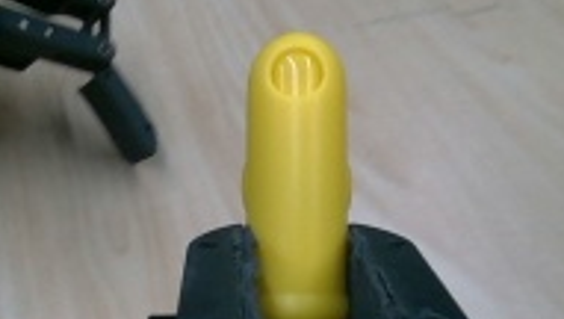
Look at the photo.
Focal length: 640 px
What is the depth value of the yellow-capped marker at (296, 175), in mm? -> ~98 millimeters
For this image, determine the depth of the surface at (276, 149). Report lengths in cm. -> ~9.9 centimeters
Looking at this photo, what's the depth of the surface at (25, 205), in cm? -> ~26.4 centimeters
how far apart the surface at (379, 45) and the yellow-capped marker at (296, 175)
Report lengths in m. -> ~0.279 meters
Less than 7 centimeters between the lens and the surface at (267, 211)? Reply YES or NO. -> NO
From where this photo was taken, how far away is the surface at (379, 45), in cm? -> ~36.5 centimeters
